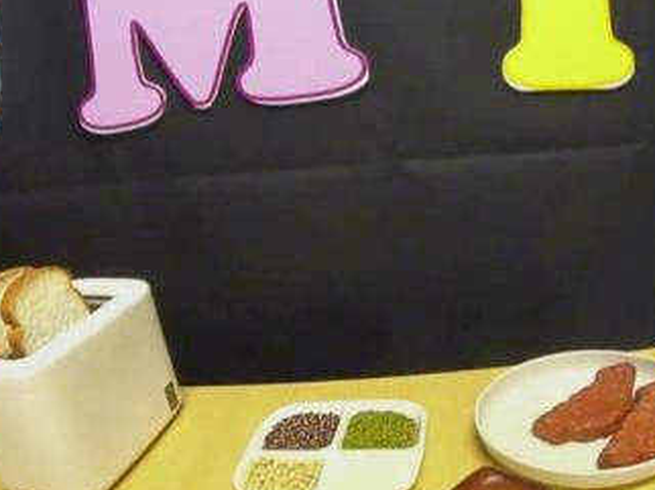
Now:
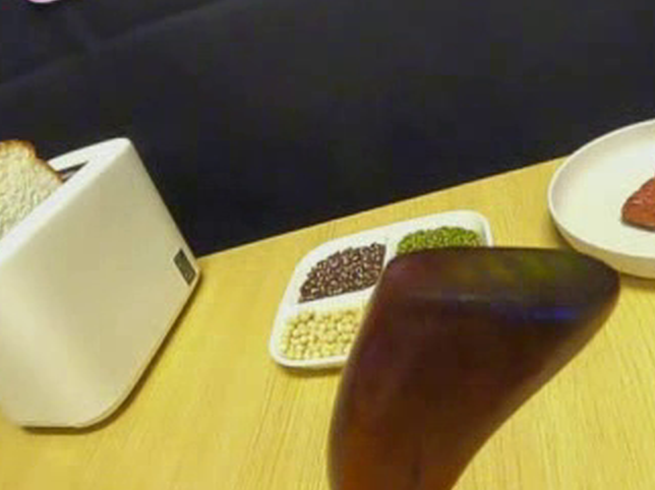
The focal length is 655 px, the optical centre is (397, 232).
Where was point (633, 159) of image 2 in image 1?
[554, 383]
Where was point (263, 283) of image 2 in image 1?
[234, 424]
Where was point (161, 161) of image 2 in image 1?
[168, 302]
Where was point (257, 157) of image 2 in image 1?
[247, 313]
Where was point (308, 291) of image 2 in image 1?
[271, 441]
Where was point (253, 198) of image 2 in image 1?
[237, 342]
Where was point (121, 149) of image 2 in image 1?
[140, 292]
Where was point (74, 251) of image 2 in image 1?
[91, 371]
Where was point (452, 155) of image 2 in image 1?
[411, 347]
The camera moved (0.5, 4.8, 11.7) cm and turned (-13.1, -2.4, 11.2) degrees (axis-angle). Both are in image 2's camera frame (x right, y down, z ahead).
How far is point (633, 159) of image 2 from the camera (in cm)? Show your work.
In image 1: (554, 383)
Lens distortion: too large to triangulate
Depth by eye ~ 47.5 cm
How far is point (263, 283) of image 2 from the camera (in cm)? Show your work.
In image 1: (234, 424)
Lens distortion: too large to triangulate
Depth by eye ~ 52.8 cm
